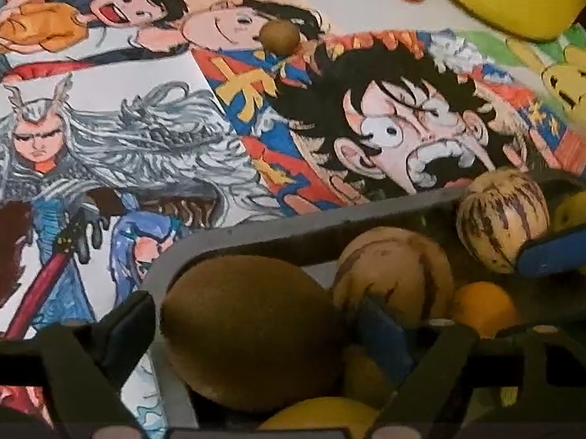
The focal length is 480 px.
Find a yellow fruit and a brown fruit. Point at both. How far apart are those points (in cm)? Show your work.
Yellow fruit: pixel (321, 413), depth ≈ 13.0 cm
Brown fruit: pixel (253, 335), depth ≈ 14.4 cm
Difference across the image ≈ 3.0 cm
Depth difference = 14.4 - 13.0 = 1.4 cm
Total distance = √(difference across the image² + depth difference²) = √(3.0² + 1.4²) = 3.3 cm
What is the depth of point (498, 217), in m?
0.202
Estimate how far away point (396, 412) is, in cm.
6.8
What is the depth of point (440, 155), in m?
0.296
